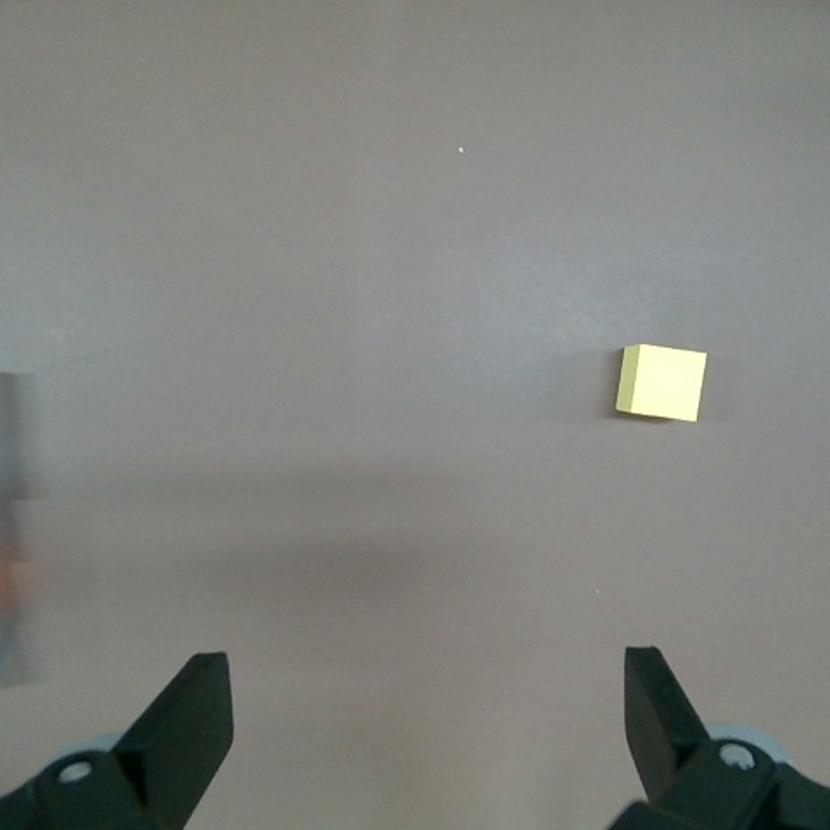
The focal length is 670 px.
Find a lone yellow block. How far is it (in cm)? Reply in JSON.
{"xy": [659, 384], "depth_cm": 59.2}
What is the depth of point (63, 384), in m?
0.64
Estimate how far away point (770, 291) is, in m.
0.65
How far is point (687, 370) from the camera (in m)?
0.59
